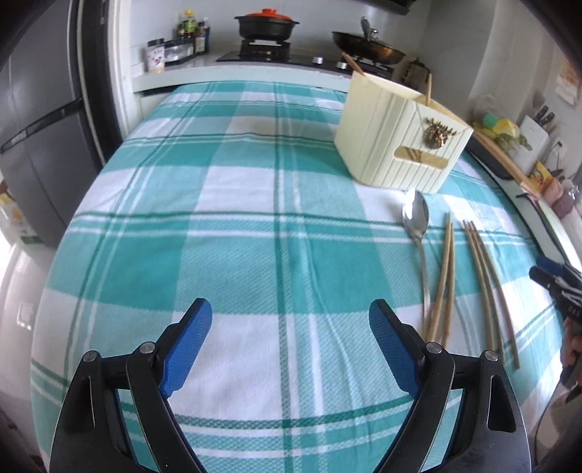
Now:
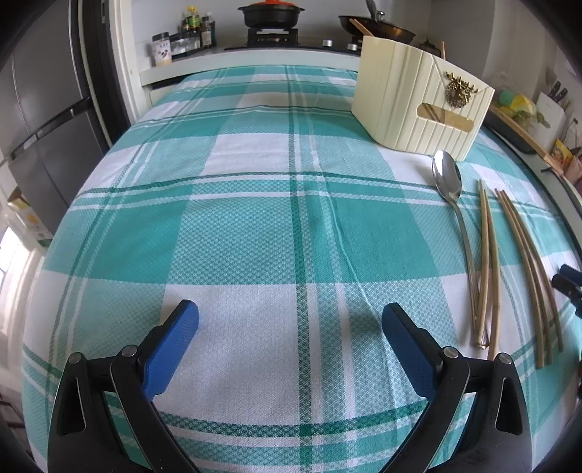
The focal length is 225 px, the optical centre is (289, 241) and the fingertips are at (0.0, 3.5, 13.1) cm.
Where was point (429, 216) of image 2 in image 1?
[393, 254]
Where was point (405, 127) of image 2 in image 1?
[381, 167]
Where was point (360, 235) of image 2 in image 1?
[330, 273]
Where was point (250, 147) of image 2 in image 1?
[239, 182]
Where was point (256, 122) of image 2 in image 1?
[245, 154]
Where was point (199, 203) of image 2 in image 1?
[196, 239]
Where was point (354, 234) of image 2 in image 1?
[326, 273]
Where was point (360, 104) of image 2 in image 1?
[342, 140]
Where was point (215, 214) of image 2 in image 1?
[211, 251]
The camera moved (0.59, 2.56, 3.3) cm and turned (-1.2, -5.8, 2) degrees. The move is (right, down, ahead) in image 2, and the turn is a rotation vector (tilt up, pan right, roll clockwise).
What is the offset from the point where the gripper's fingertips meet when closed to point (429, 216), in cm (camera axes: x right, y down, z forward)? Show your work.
Match in image 1: (393, 254)
Lens distortion: too large to triangulate
Depth by eye: about 16.4 cm
Right of the camera: about 12.0 cm
Down from the camera: about -2.1 cm
Offset = (right, down, depth) - fingertips = (12.0, -2.1, 16.4) - (0.0, 3.5, 13.1) = (12.0, -5.6, 3.3) cm
Between the fingers? no
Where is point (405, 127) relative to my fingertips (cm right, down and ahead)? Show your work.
Match in image 1: (381, 167)
Lens distortion: too large to triangulate
Depth by eye: about 20.0 cm
Right of the camera: about 12.7 cm
Down from the camera: about -12.5 cm
Offset = (right, down, depth) - fingertips = (12.7, -12.5, 20.0) - (0.0, 3.5, 13.1) = (12.7, -16.0, 6.9) cm
Between the fingers? no
